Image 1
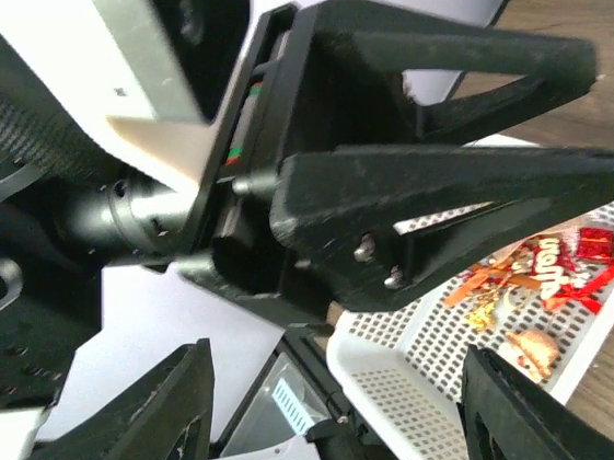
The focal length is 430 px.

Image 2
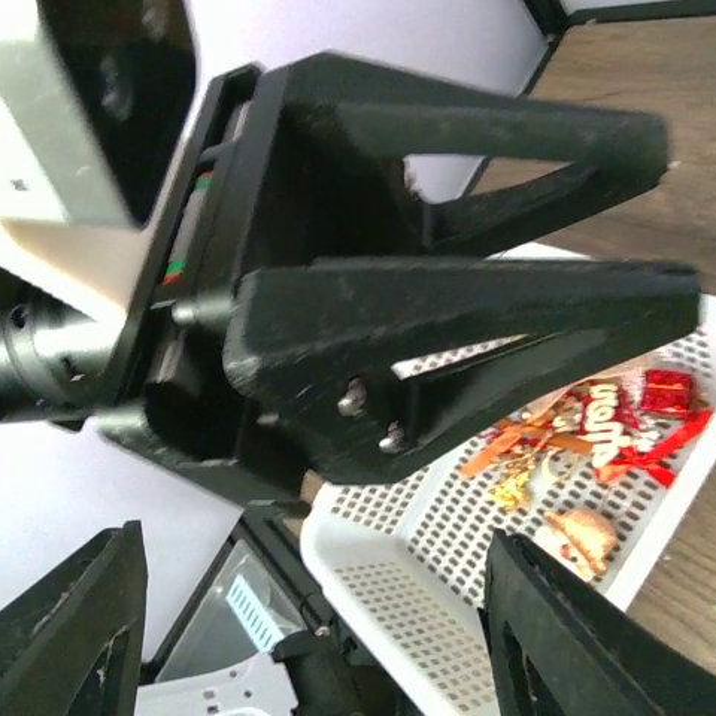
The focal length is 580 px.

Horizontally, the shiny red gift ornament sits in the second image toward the right.
